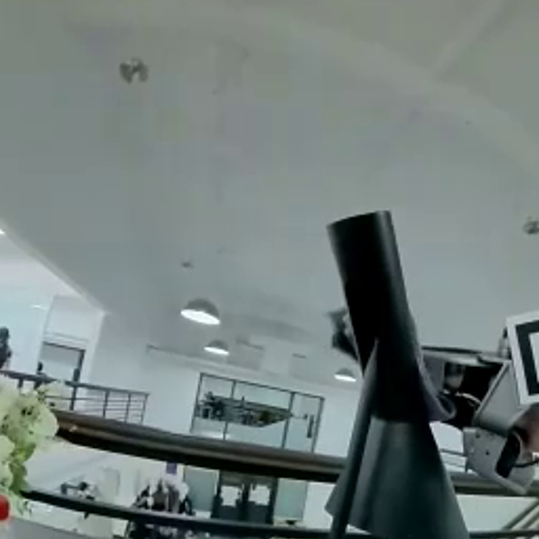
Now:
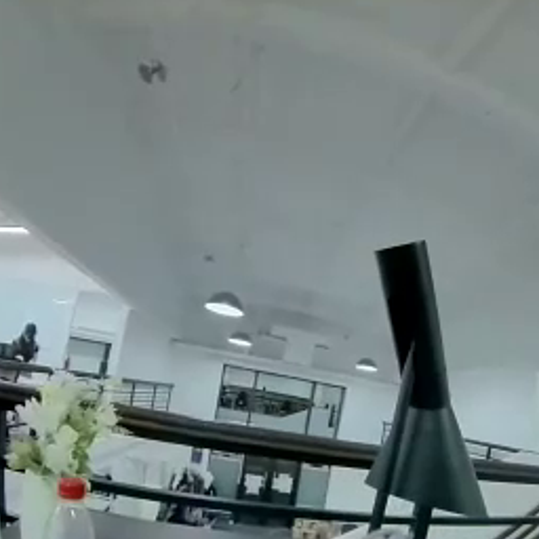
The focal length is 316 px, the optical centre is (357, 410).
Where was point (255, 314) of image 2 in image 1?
[232, 322]
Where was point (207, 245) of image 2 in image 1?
[185, 251]
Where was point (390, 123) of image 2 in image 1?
[372, 131]
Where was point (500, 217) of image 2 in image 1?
[479, 228]
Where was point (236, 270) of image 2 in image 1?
[214, 277]
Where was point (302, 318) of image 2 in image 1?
[280, 328]
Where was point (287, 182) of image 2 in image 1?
[267, 188]
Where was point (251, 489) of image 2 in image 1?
[228, 501]
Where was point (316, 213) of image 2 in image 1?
[296, 221]
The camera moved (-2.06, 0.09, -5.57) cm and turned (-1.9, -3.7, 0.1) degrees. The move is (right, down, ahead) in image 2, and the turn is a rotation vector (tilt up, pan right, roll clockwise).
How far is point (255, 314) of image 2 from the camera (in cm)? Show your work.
Match in image 1: (232, 322)
Lens distortion: too large to triangulate
Depth ≈ 606.5 cm
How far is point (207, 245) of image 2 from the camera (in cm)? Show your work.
Match in image 1: (185, 251)
Lens distortion: too large to triangulate
Depth ≈ 390.2 cm
